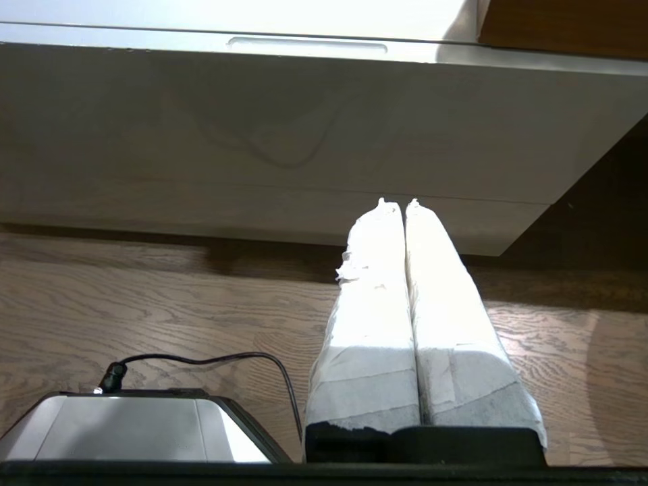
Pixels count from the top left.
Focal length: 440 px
- the point at column 626, row 396 distance to camera: 31 inches.
- the point at column 472, row 72-to-point at column 584, row 406 depth gap: 18 inches.
- camera distance difference the point at column 514, row 165 vs the point at column 187, row 58: 4 inches.
- the point at column 586, row 380 distance from the point at column 187, row 58: 34 inches.
- camera range to the point at column 482, row 60: 12 inches.
- camera depth of the point at column 586, row 380: 31 inches.
- Euclidean distance the point at column 472, row 72 to the point at column 514, row 165: 6 inches.
